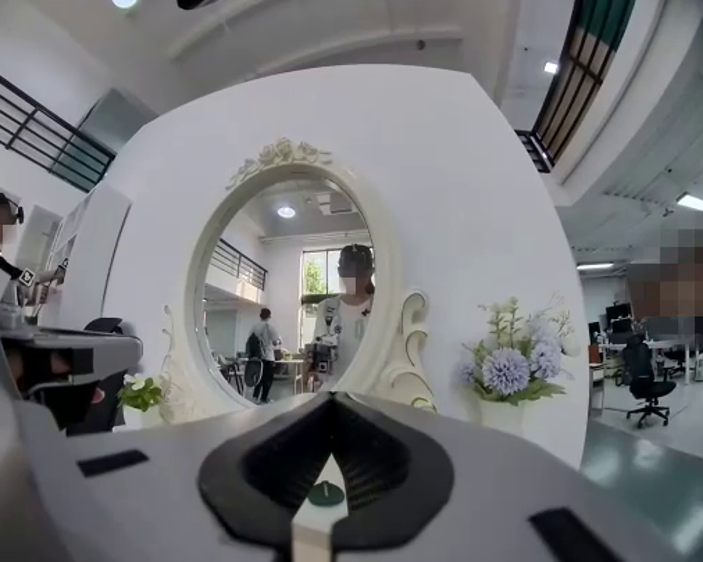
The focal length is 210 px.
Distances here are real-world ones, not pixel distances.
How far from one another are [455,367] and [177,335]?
0.61 meters

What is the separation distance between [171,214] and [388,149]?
0.75 meters

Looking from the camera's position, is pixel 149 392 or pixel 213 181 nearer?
pixel 149 392

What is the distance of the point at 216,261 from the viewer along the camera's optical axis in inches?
19.85

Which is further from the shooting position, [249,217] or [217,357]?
[249,217]

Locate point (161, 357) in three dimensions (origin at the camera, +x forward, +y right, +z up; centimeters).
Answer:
(40.3, -49.3, -19.5)

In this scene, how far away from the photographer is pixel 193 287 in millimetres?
454

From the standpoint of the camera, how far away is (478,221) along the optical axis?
1.329 ft

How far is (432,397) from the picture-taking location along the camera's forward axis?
0.991ft

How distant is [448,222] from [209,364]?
0.62 meters

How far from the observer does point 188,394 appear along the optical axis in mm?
361

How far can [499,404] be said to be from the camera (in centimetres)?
24.2

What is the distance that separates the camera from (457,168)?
1.461 feet

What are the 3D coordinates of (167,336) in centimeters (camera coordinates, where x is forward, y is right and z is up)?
(41.0, -46.8, -13.7)

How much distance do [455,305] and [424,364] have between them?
0.393 ft

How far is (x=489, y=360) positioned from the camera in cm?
24.6

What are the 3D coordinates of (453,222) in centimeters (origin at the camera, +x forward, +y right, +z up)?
(40.9, 21.1, 12.1)

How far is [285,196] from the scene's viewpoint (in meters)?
0.52

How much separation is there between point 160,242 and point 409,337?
2.741ft

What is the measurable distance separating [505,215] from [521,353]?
1.029 ft

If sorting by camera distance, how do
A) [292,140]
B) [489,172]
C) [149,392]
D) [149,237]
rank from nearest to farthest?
[149,392] → [489,172] → [292,140] → [149,237]

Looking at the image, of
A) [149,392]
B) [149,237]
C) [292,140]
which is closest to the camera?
[149,392]
